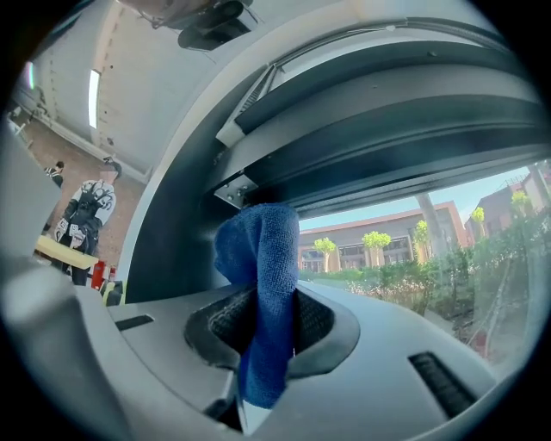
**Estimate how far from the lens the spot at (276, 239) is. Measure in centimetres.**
Relative to the camera, the spot at (276, 239) sits at a depth of 9.3 cm.

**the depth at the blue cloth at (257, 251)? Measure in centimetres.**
The distance between the lens and the blue cloth at (257, 251) is 9.9 cm.

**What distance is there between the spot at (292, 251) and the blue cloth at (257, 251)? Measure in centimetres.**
From the spot at (292, 251) to the blue cloth at (257, 251) it is 2.7 cm.

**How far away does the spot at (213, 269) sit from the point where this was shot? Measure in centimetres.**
The distance from the camera to the spot at (213, 269) is 13.9 cm.

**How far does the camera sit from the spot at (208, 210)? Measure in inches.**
The distance from the camera to the spot at (208, 210) is 5.5 in.

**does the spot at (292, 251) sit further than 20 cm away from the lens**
No.

